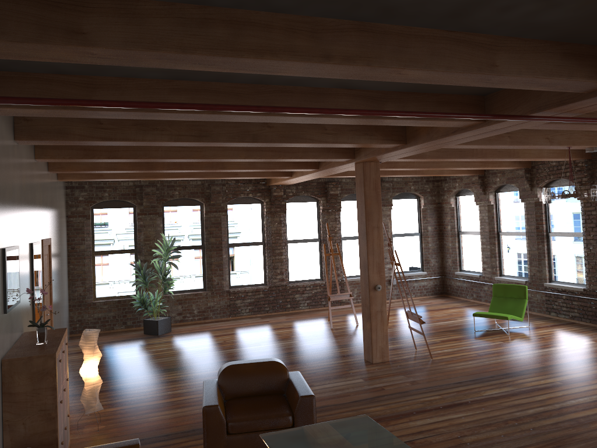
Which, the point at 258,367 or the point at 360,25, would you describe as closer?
the point at 360,25

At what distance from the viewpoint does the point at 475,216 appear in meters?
13.0

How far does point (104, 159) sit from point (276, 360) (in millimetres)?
3405

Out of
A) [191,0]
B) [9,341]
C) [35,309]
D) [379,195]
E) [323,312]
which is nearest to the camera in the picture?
[191,0]

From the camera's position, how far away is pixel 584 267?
10.0m

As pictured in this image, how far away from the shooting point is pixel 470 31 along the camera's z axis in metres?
3.31

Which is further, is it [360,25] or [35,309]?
[35,309]

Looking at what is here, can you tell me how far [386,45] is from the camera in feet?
10.2

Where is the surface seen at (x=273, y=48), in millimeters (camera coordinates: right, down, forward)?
(-141, -843, 2865)

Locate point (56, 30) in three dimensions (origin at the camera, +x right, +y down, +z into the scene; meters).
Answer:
(-1.17, -0.82, 2.49)

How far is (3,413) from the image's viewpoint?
4147 mm

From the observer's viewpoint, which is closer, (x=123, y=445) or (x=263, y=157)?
(x=123, y=445)

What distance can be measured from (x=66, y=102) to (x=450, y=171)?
10.1 m

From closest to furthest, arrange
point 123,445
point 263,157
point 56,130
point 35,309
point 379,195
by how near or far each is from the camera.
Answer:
point 123,445 < point 56,130 < point 35,309 < point 263,157 < point 379,195

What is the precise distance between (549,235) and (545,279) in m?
0.92

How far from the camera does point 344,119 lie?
15.5 feet

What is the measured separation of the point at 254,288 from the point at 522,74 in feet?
31.4

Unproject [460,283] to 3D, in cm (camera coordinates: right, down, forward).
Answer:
(420, 216, 1337)

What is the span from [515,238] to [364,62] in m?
9.94

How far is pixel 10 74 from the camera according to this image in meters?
3.73

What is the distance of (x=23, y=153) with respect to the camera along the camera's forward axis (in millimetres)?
5549

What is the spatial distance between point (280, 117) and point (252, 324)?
25.0 ft

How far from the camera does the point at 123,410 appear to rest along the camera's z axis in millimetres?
6316
